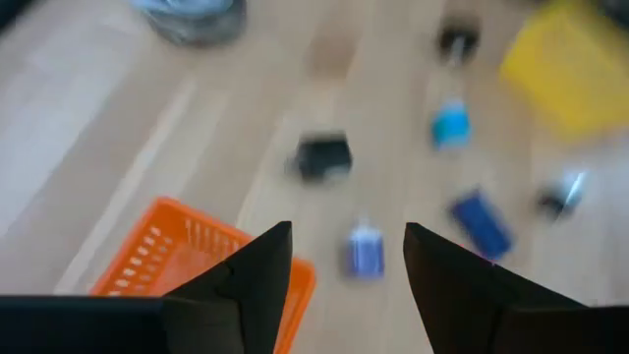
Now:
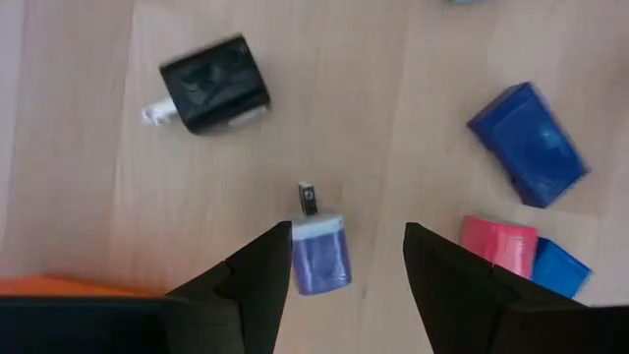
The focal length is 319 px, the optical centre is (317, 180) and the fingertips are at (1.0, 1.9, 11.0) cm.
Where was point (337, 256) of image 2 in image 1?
[376, 256]
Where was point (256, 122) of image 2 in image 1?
[338, 182]
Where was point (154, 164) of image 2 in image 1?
[275, 195]
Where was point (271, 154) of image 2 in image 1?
[343, 200]
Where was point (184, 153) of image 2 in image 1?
[293, 193]
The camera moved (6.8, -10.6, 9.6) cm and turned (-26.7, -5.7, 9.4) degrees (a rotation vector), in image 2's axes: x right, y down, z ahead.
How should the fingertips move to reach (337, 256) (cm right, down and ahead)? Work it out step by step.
Match in image 1: (376, 256)
Lens distortion: small
With the camera's turn undone = (376, 256) rotated by (26.7, 5.7, -9.4) degrees = (410, 91)
Parallax in y = 91 − 256 = -165 px
Pixels from centre = 91 − 180 = -89 px
Depth = (focal length × move down − pixels from centre × move ahead) / parallax = (319 × (-10.6) − (-89) × 9.6) / (-165) = (-3381.4 − (-854.4)) / (-165) = -2527 / (-165) = 15.3 cm
Right of the camera = (x − centre x) × depth / focal length = (337 − 317) × 15.3 / 319 = 1.0 cm
Down from the camera = (y − centre y) × depth / focal length = (256 − 180) × 15.3 / 319 = 3.6 cm
Offset = (right, down, depth) − fingertips = (1.0, 3.6, 15.3) − (1.0, 1.9, 11.0) = (0.0, 1.7, 4.3) cm
Between the fingers? no
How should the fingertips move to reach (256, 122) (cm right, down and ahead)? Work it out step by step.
Match in image 1: (338, 182)
Lens distortion: small
With the camera's turn undone = (338, 182) rotated by (26.7, 5.7, -9.4) degrees = (362, 15)
Parallax in y = 15 − 122 = -107 px
Pixels from centre = 15 − 180 = -165 px
Depth = (focal length × move down − pixels from centre × move ahead) / parallax = (319 × (-10.6) − (-165) × 9.6) / (-107) = (-3381.4 − (-1584)) / (-107) = -1797.4 / (-107) = 16.8 cm
Right of the camera = (x − centre x) × depth / focal length = (256 − 317) × 16.8 / 319 = -3.2 cm
Down from the camera = (y − centre y) × depth / focal length = (122 − 180) × 16.8 / 319 = -3.1 cm
Offset = (right, down, depth) − fingertips = (-3.2, -3.1, 16.8) − (1.0, 1.9, 11.0) = (-4.2, -5.0, 5.8) cm
Between the fingers? no
